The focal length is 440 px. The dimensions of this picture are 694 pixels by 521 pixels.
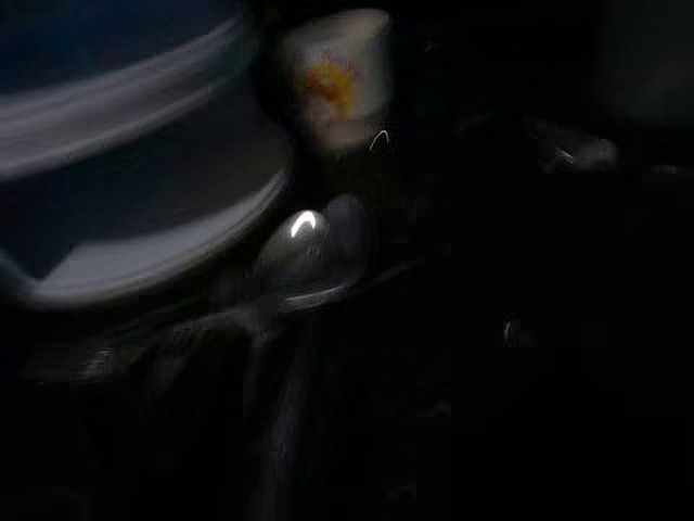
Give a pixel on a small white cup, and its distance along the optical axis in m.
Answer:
(331, 75), 0.327 m

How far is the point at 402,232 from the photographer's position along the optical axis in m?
0.281

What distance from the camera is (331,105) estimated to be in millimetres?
343

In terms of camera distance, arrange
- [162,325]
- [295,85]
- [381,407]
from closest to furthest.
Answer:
1. [381,407]
2. [162,325]
3. [295,85]

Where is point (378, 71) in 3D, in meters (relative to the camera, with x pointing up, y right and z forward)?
(0.146, 0.022, 0.334)

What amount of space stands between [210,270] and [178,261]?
2.1cm

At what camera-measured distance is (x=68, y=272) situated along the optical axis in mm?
269

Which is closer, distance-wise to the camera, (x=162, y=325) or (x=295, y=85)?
(x=162, y=325)

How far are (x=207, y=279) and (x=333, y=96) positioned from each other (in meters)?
0.169

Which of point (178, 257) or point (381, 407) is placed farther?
point (178, 257)

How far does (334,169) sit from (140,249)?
159mm

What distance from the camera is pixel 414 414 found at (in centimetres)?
18.6

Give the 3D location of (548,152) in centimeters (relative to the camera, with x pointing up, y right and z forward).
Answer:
(7.9, 14.3, 31.3)

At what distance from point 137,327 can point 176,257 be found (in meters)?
0.046

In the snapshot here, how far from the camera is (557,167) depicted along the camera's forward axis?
30.8 cm

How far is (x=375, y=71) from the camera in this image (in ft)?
1.089

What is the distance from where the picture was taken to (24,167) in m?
0.205

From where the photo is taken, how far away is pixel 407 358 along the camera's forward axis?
20.8 cm
